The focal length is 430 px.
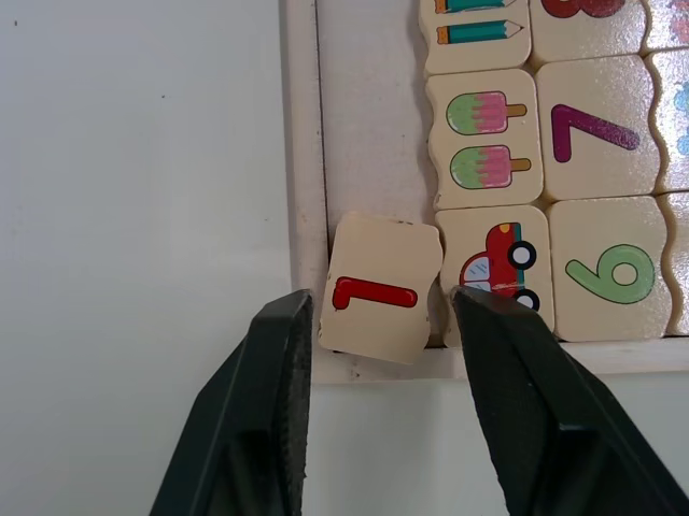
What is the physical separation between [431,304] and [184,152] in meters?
0.079

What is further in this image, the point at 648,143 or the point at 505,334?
the point at 648,143

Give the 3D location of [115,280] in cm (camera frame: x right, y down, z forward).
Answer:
(-6.4, 0.6, 11.8)

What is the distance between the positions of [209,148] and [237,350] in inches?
2.68

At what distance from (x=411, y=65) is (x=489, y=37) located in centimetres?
2.1

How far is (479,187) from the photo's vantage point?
108 mm

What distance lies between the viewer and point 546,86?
0.108 m

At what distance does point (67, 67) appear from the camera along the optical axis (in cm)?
12.2

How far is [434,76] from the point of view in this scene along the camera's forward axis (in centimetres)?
11.1

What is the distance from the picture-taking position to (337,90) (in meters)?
0.114

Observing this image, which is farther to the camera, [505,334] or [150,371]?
[150,371]

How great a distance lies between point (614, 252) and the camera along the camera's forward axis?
0.105 m

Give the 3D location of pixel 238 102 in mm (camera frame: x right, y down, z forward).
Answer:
(-30, -43, 117)

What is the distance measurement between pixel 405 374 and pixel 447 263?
0.100 ft

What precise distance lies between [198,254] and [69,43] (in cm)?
7.4

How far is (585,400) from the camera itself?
0.060 meters

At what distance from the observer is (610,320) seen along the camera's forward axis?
10.4 cm

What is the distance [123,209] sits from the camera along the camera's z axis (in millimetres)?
119

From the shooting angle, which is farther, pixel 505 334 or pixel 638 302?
pixel 638 302

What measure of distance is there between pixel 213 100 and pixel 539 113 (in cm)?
8.7

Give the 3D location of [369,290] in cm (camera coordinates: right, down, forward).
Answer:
(0.6, 0.8, 10.7)
